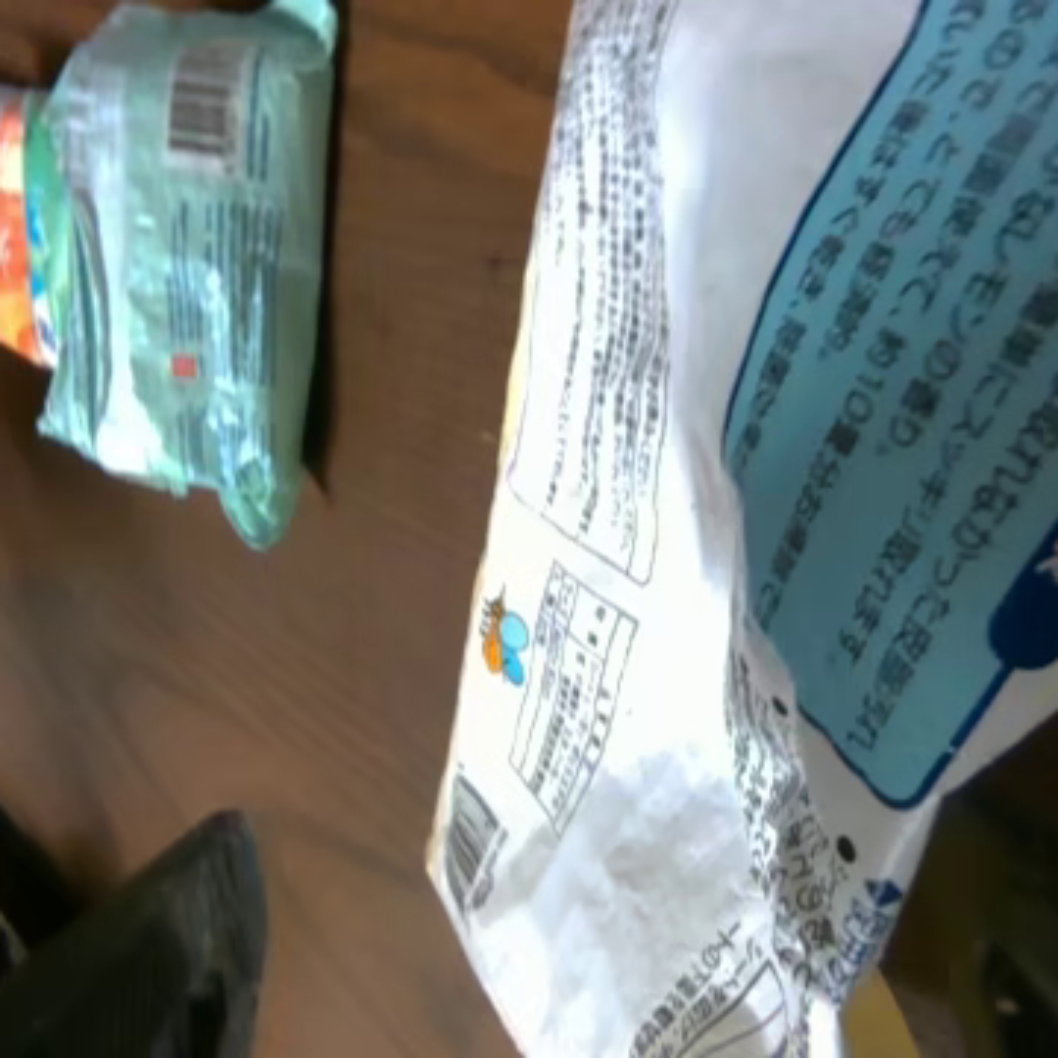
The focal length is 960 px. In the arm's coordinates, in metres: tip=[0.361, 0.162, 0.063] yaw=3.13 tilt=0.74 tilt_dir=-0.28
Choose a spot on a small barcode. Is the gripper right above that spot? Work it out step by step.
Small barcode: at (204, 104)
Where the gripper would land: (884, 657)
Error right in the picture ≈ -0.138 m
Error up in the picture ≈ 0.092 m
Picture right, in the arm's axes = (cos(yaw), sin(yaw)) = (cos(3.13), sin(3.13)) = (-1.000, 0.012)
Picture up, in the arm's axes = (-sin(yaw), cos(yaw)) = (-0.012, -1.000)
Move = error right * picture right + error up * picture up = -0.138 * (-1.000, 0.012) + 0.092 * (-0.012, -1.000) = (0.137, -0.094) m
Target = tip + move = (0.361, 0.162) + (0.137, -0.094) = (0.498, 0.068) m
Distance to move = sqrt(0.137^2 + (-0.094)^2) = 0.166 m
Lined up (within 0.02 m)? 0.166 >= 0.02, so no
